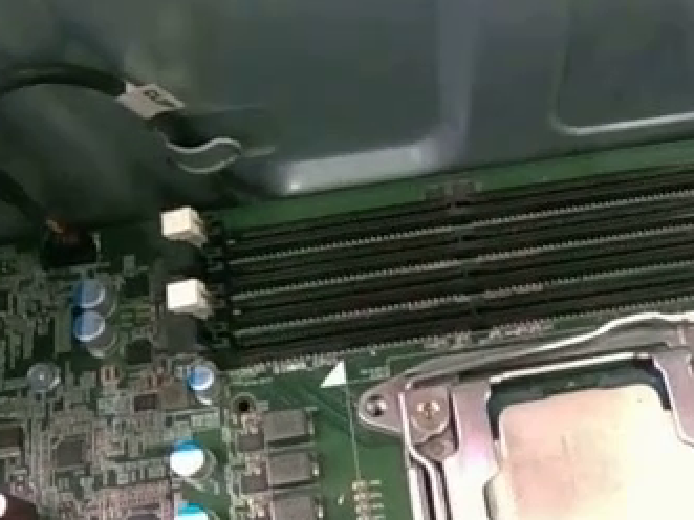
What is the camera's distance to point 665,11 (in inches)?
7.31

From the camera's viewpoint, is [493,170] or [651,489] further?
[493,170]

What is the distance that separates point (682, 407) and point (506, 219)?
67 millimetres

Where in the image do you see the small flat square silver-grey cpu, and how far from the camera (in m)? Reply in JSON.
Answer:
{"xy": [600, 485], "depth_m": 0.178}

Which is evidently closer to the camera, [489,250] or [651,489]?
[651,489]

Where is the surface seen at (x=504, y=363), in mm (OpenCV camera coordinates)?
(38, 25, 199)

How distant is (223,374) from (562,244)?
93 mm

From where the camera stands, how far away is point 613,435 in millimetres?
183

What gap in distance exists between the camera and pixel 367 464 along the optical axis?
0.194 meters

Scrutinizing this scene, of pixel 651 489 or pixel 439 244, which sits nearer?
pixel 651 489

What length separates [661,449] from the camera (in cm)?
18.0

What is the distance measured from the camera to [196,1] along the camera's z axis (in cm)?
17.5

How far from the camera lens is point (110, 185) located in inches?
8.63

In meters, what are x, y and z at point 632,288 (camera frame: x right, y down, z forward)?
(0.072, 0.007, 0.205)

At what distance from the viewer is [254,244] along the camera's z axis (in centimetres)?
21.9

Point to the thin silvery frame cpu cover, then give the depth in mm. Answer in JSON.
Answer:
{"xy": [449, 430], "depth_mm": 192}

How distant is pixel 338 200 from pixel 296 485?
0.256 ft

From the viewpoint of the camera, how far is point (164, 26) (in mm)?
179

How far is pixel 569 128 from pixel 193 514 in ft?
0.443
